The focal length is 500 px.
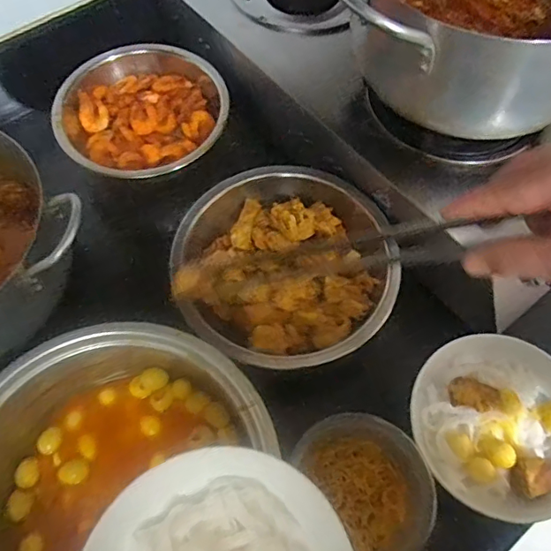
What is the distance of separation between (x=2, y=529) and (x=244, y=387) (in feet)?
0.819

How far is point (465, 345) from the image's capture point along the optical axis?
0.516 m

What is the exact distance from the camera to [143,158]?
0.642 metres

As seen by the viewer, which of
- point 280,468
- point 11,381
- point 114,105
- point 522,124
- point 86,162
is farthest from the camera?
point 114,105

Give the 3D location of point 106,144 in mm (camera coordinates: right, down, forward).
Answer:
(-221, -171, 655)

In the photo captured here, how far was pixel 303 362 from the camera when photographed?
0.523 metres

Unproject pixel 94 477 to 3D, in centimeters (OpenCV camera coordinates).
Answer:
(-17.6, 19.7, 48.8)

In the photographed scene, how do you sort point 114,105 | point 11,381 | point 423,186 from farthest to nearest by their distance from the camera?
point 114,105, point 423,186, point 11,381

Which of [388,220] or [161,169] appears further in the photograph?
[161,169]

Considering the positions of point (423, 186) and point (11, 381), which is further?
point (423, 186)

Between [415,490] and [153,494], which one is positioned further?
[415,490]

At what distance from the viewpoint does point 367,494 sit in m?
0.493

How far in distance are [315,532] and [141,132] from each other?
54.1 cm

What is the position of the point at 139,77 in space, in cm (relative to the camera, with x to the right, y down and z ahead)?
(-18.9, -27.4, 69.4)

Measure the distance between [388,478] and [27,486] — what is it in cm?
34.9

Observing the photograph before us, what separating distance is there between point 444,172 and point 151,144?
0.368 meters

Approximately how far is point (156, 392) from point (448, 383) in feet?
0.988

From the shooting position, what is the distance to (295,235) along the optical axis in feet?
1.869

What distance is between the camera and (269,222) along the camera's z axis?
59.1cm

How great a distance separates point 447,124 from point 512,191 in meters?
0.241

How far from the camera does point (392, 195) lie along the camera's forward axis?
1.823ft

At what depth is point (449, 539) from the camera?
472 millimetres

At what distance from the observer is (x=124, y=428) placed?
1.677ft
